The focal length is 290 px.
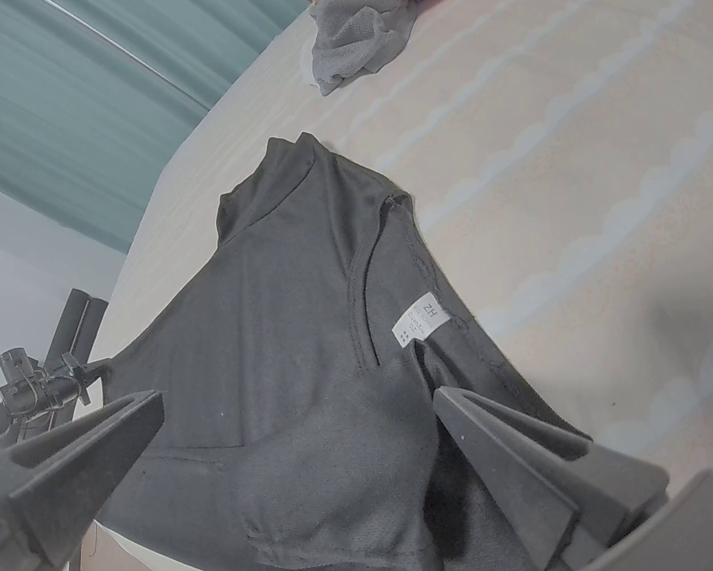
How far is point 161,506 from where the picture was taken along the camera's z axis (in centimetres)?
21.9

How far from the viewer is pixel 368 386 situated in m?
0.16

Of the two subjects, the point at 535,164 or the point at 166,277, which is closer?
the point at 535,164

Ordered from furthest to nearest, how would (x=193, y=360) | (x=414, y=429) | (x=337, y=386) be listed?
1. (x=193, y=360)
2. (x=337, y=386)
3. (x=414, y=429)

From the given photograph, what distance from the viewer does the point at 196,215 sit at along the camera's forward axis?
0.49 meters

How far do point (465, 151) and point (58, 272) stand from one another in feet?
8.87

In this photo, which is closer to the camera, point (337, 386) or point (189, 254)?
point (337, 386)

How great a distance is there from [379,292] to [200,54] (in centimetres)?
159.6

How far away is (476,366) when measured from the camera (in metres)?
0.14

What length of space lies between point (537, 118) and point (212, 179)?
0.56m

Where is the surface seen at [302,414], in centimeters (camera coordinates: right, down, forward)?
(-3.2, 8.4, 18.4)

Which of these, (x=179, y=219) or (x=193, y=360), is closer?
(x=193, y=360)

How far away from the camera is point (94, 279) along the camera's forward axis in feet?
5.82

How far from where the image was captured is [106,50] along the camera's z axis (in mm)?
841

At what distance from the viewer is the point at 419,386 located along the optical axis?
0.478 feet

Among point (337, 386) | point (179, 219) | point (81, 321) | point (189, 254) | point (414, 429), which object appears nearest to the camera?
point (414, 429)

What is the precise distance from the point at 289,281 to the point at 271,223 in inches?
3.44

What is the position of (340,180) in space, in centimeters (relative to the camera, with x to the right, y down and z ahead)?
(-1.2, -9.2, 25.0)

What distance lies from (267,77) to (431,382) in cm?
80.2

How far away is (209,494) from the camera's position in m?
0.19

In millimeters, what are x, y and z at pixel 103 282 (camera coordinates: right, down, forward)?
(-2014, 33, 1833)

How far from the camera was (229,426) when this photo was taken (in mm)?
217

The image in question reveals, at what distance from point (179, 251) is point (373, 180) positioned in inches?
16.74
